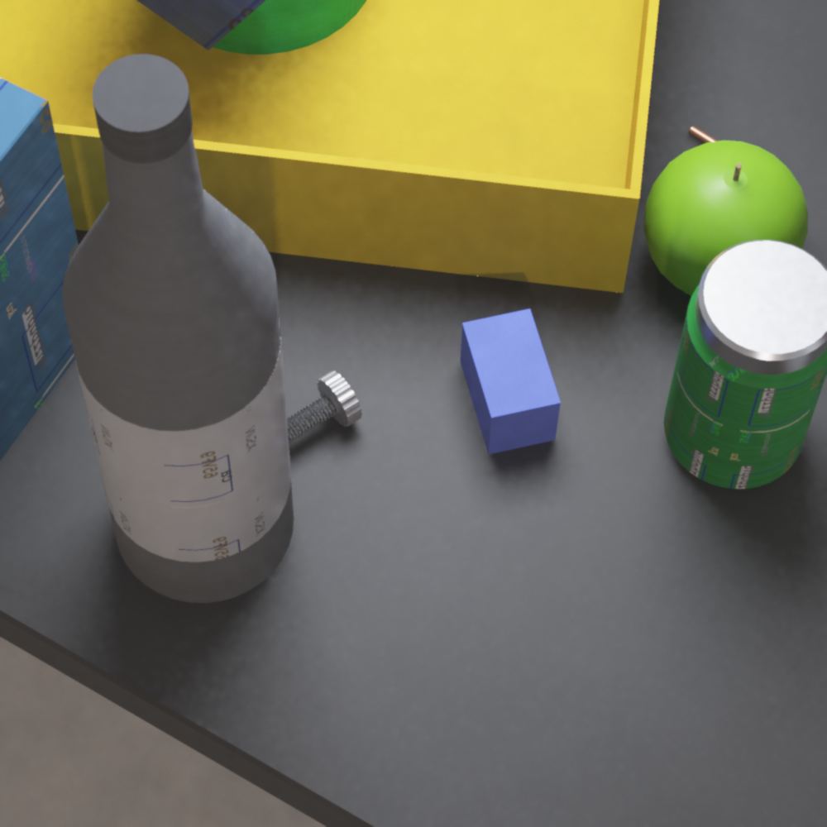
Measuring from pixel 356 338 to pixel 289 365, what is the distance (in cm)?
3.2

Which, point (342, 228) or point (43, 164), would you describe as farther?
point (342, 228)

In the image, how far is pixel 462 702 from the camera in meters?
0.946

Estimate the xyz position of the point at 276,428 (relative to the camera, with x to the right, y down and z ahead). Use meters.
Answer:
(-0.052, 0.006, 0.883)

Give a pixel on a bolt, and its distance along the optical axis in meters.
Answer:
(327, 406), 0.995 meters

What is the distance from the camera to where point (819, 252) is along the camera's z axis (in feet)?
3.458

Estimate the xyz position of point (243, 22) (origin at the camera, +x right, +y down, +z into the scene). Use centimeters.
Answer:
(-7.9, -18.2, 108.0)

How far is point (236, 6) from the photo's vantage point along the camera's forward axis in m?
1.006

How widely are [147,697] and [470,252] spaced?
0.245 metres

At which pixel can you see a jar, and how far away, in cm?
[749,365], 90.4 cm

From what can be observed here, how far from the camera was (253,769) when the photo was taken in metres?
0.940

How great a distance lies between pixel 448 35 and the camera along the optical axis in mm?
1108

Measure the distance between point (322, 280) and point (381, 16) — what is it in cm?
15.0

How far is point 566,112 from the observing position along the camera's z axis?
3.566ft

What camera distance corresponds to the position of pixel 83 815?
166.9cm

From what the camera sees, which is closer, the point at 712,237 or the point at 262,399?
the point at 262,399

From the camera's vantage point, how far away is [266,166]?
39.04 inches

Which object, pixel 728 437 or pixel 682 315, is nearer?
pixel 728 437

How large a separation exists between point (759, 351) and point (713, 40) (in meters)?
0.265
